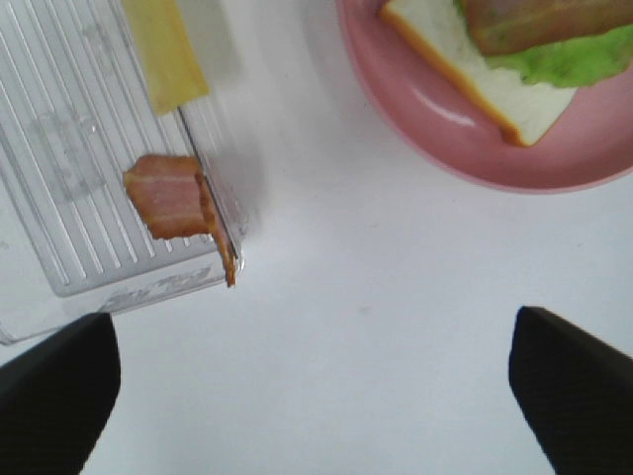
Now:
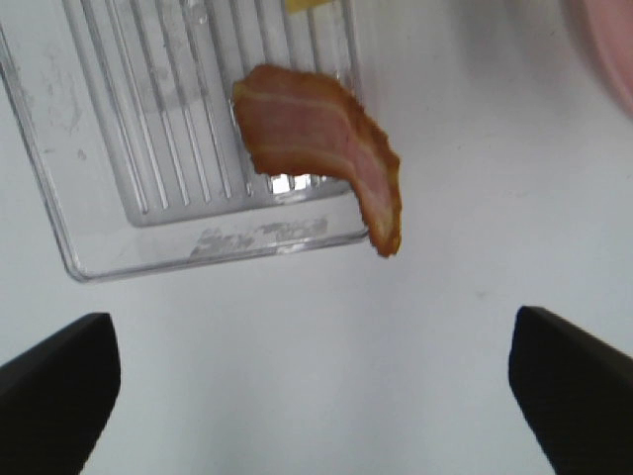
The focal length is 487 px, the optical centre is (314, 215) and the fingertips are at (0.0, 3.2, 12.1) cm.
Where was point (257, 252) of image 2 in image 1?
[149, 301]
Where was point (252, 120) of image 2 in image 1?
[143, 198]
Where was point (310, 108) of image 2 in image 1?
[188, 183]
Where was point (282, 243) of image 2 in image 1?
[170, 291]
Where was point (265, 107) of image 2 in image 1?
[151, 187]
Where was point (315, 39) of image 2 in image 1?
[185, 131]
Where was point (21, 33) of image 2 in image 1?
out of view
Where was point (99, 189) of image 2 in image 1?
[25, 270]
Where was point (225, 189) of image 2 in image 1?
[131, 256]
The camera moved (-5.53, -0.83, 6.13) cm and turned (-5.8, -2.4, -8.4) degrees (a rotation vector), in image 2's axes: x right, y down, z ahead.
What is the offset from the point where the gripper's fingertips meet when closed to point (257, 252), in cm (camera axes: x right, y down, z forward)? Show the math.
Same point in image 1: (149, 301)
Lens distortion: small
Without the rotation = (149, 301) rotated by (5.8, 2.4, 8.4) degrees = (166, 227)
Shift in x = 166 - 257 = -91 px
Pixels from centre = 166 - 314 = -148 px
Depth = (focal length · move right - pixels from centre · move ahead) / shift = (487 · (-5.53) - (-148) · 6.13) / (-91) = (-2693.11 - (-907.24)) / (-91) = -1785.87 / (-91) = 19.6 cm
Right of the camera = (x - centre x) · depth / focal length = (257 - 314) · 19.6 / 487 = -2.3 cm
Down from the camera = (y - centre y) · depth / focal length = (252 - 215) · 19.6 / 487 = 1.5 cm
Offset = (right, down, depth) - fingertips = (-2.3, 1.5, 19.6) - (0.0, 3.2, 12.1) = (-2.3, -1.7, 7.5) cm
Between the fingers? no
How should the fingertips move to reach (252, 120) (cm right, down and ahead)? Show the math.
Same point in image 1: (143, 198)
Lens distortion: small
Without the rotation = (143, 198) rotated by (5.8, 2.4, 8.4) degrees = (172, 126)
Shift in x = 172 - 252 = -80 px
Pixels from centre = 172 - 314 = -142 px
Depth = (focal length · move right - pixels from centre · move ahead) / shift = (487 · (-5.53) - (-142) · 6.13) / (-80) = (-2693.11 - (-870.46)) / (-80) = -1822.65 / (-80) = 22.8 cm
Right of the camera = (x - centre x) · depth / focal length = (252 - 314) · 22.8 / 487 = -2.9 cm
Down from the camera = (y - centre y) · depth / focal length = (120 - 215) · 22.8 / 487 = -4.4 cm
Offset = (right, down, depth) - fingertips = (-2.9, -4.4, 22.8) - (0.0, 3.2, 12.1) = (-2.9, -7.6, 10.7) cm
Between the fingers? no
